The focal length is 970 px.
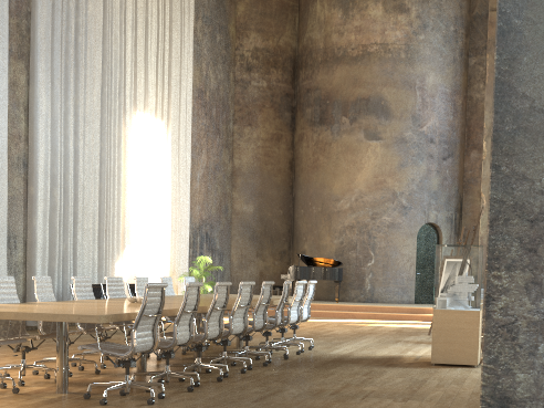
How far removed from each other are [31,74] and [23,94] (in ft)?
1.30

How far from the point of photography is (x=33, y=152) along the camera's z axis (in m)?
17.0

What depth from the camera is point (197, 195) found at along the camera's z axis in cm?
2538

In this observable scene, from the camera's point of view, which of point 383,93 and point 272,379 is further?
point 383,93

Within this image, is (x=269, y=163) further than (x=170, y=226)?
Yes

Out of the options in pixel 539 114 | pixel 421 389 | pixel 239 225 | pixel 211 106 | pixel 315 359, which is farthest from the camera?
pixel 239 225

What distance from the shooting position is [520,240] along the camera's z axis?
5449 mm

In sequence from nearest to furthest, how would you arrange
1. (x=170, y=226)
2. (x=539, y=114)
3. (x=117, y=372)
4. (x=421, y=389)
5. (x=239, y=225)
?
(x=539, y=114), (x=421, y=389), (x=117, y=372), (x=170, y=226), (x=239, y=225)

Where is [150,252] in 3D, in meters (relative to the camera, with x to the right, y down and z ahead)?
(-2.69, 1.10, 21.84)

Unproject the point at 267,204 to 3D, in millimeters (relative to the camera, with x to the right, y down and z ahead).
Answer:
(-138, 22, 28688)

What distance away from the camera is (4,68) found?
1609cm

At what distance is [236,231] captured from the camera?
2825 centimetres

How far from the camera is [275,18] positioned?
95.6 feet

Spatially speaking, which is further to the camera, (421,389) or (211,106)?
(211,106)

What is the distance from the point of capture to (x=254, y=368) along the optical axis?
11250 mm

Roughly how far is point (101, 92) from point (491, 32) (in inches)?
310

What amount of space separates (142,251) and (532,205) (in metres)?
16.6

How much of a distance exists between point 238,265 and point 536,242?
23.0 metres

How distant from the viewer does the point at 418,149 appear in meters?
27.2

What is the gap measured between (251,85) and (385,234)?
585 cm

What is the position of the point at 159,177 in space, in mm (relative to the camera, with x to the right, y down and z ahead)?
(-2520, -566, 22382)

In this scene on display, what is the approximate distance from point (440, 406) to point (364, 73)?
1972 centimetres

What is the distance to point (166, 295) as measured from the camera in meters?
13.7
